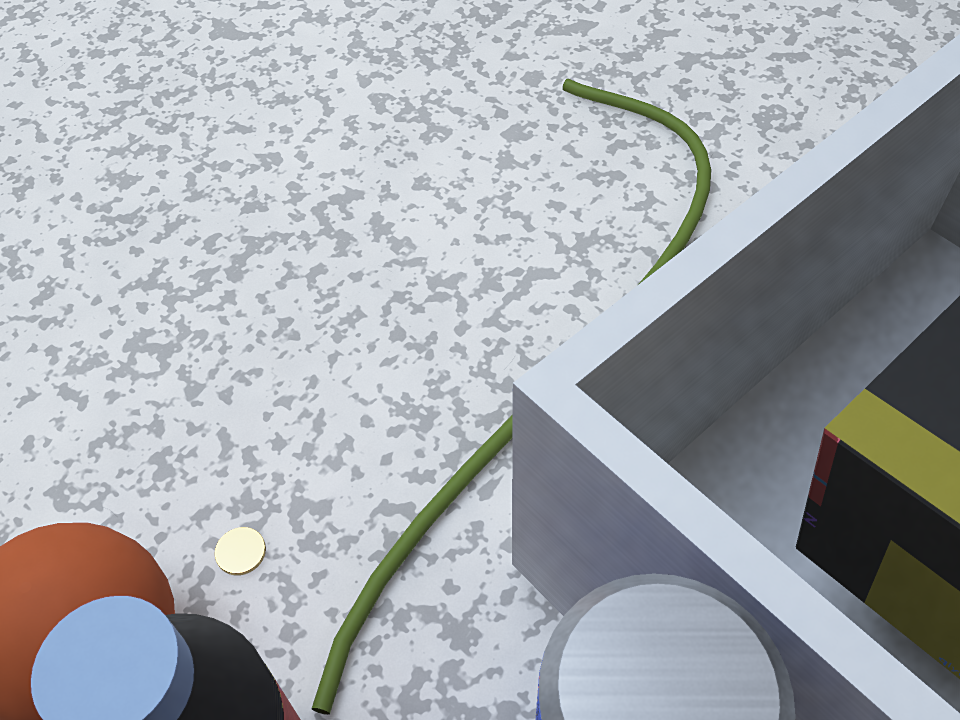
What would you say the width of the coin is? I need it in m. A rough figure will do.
0.02 metres
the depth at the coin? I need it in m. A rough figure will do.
0.36 metres
